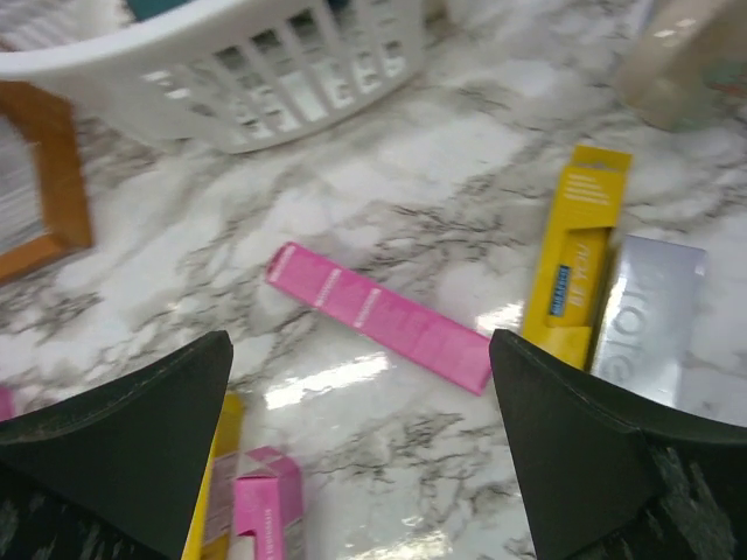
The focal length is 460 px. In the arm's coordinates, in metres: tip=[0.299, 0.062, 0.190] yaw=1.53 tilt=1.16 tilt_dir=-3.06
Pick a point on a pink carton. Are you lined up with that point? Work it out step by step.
Pink carton: at (269, 492)
Spot straight below the gripper: (429, 374)
Gap right in the image ≈ -0.101 m
Gap up in the image ≈ -0.070 m
Image right, in the arm's axes = (cos(yaw), sin(yaw)) = (cos(1.53), sin(1.53)) = (0.041, 0.999)
Image up, in the arm's axes = (-sin(yaw), cos(yaw)) = (-0.999, 0.041)
Move = gap right · image right + gap up · image up = -0.101 · (0.041, 0.999) + (-0.070) · (-0.999, 0.041) = (0.066, -0.104) m
New position = tip + move = (0.299, 0.062) + (0.066, -0.104) = (0.365, -0.042) m
Distance to move = √(0.066² + (-0.104)²) = 0.123 m
Lined up (within 0.02 m)? 0.123 ≥ 0.02, so no
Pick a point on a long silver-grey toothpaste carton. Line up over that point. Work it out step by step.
Long silver-grey toothpaste carton: at (655, 280)
Spot straight below the gripper: (429, 374)
Gap right in the image ≈ 0.131 m
Gap up in the image ≈ 0.047 m
Image right, in the arm's axes = (cos(yaw), sin(yaw)) = (cos(1.53), sin(1.53)) = (0.041, 0.999)
Image up, in the arm's axes = (-sin(yaw), cos(yaw)) = (-0.999, 0.041)
Move = gap right · image right + gap up · image up = 0.131 · (0.041, 0.999) + 0.047 · (-0.999, 0.041) = (-0.042, 0.133) m
New position = tip + move = (0.299, 0.062) + (-0.042, 0.133) = (0.257, 0.195) m
Distance to move = √((-0.042)² + 0.133²) = 0.139 m
Lined up before moving (within 0.02 m)? 0.139 ≥ 0.02, so no
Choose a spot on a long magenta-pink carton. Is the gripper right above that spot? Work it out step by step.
Long magenta-pink carton: at (428, 338)
Spot straight below the gripper: (429, 374)
Gap right in the image ≈ 0.001 m
Gap up in the image ≈ 0.021 m
Image right, in the arm's axes = (cos(yaw), sin(yaw)) = (cos(1.53), sin(1.53)) = (0.041, 0.999)
Image up, in the arm's axes = (-sin(yaw), cos(yaw)) = (-0.999, 0.041)
Move = gap right · image right + gap up · image up = 0.001 · (0.041, 0.999) + 0.021 · (-0.999, 0.041) = (-0.021, 0.002) m
New position = tip + move = (0.299, 0.062) + (-0.021, 0.002) = (0.278, 0.064) m
Distance to move = √((-0.021)² + 0.002²) = 0.021 m
Lined up (within 0.02 m)? 0.021 ≥ 0.02, so no
